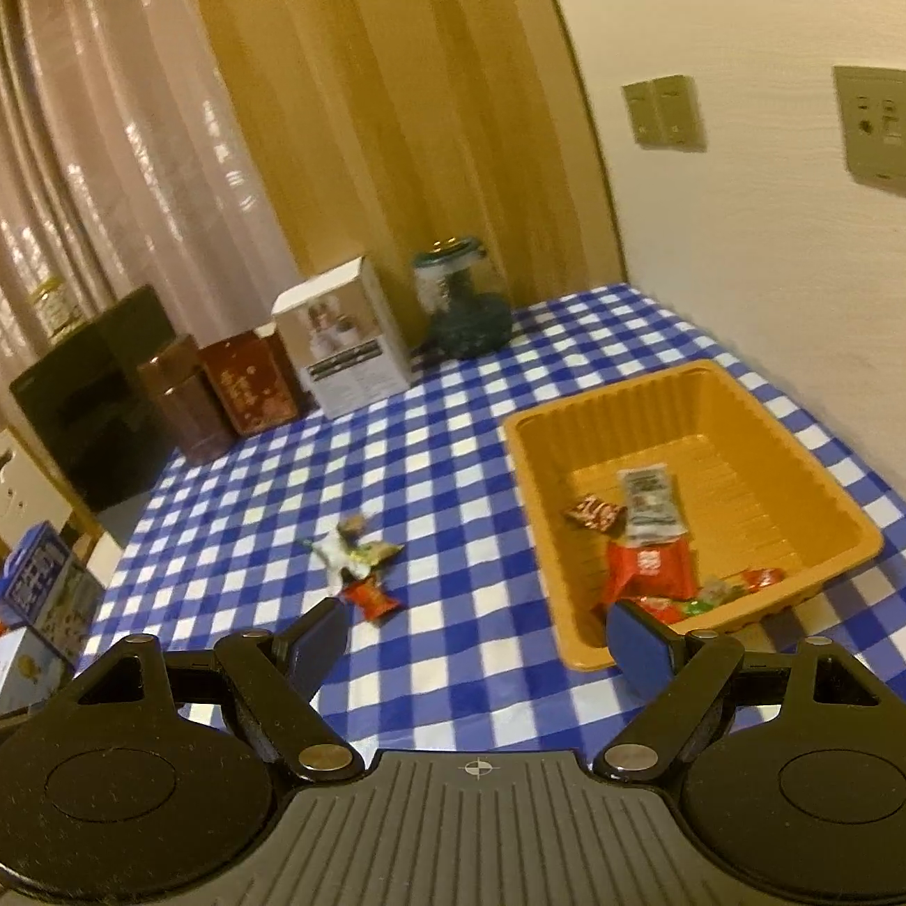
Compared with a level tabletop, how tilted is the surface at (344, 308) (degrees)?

90°.

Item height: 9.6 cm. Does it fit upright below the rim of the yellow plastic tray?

No.

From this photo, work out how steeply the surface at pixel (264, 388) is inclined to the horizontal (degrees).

90°.

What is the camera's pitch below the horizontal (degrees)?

33°.

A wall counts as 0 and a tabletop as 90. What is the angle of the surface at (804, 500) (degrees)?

12°.

